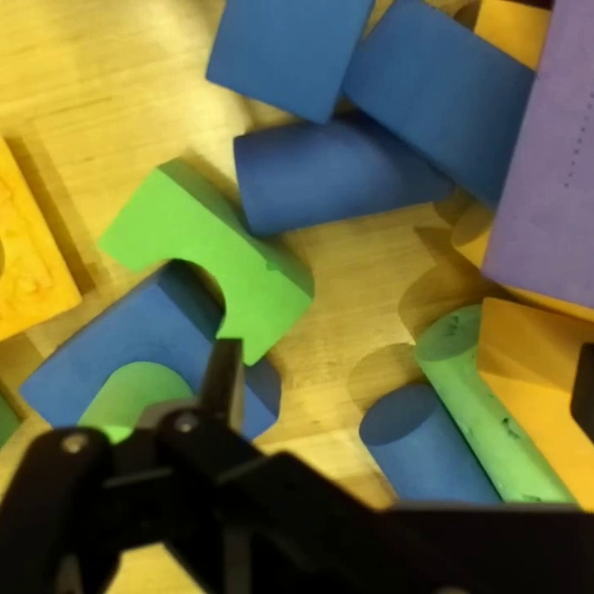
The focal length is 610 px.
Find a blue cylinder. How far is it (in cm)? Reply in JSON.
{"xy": [408, 430], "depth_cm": 24.5}
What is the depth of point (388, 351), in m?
0.273
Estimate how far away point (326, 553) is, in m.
0.077
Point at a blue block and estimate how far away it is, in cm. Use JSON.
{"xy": [287, 40], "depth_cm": 16.4}
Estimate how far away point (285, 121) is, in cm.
24.7
